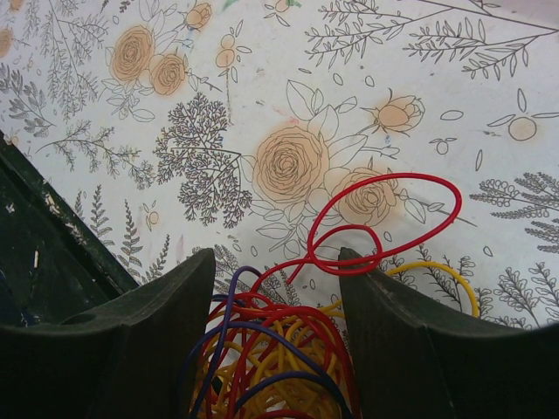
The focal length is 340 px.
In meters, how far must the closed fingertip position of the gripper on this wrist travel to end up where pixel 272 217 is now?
0.03

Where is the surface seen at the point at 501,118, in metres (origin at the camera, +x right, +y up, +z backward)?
(0.087, 0.037, -0.133)

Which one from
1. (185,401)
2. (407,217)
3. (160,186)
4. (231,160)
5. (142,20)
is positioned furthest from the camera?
(142,20)

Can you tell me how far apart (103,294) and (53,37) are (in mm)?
211

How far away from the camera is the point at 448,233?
0.448ft

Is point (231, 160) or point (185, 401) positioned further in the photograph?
point (231, 160)

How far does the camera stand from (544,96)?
12.8 centimetres

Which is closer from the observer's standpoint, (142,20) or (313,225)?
(313,225)

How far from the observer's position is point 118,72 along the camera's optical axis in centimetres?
23.4

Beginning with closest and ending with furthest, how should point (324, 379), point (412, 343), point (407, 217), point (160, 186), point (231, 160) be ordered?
point (412, 343)
point (324, 379)
point (407, 217)
point (231, 160)
point (160, 186)

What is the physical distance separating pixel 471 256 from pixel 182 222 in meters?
0.14

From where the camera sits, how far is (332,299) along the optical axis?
0.504 feet

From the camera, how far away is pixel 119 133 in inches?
8.92

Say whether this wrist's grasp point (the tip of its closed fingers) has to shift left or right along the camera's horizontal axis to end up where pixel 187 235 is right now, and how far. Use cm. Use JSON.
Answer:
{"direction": "left", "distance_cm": 5.1}

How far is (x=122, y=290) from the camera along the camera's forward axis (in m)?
0.22

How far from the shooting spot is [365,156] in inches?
6.08

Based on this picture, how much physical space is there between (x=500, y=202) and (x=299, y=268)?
87 millimetres

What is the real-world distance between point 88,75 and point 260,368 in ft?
0.78

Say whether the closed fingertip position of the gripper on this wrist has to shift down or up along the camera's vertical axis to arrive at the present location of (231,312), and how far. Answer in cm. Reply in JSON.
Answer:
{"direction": "down", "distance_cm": 2.2}

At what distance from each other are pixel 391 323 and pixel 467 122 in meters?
0.10

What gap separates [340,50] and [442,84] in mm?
51

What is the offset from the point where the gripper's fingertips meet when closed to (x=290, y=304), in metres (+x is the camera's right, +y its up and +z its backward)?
(0.006, -0.024, -0.013)

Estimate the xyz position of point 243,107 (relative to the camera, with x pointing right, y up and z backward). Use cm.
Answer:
(-2.0, 5.7, -18.6)

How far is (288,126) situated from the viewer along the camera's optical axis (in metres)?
0.17

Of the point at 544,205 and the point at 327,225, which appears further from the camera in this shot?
the point at 327,225

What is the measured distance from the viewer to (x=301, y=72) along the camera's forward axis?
0.17 metres

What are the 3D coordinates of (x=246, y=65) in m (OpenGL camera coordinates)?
(-0.018, 0.082, -0.188)
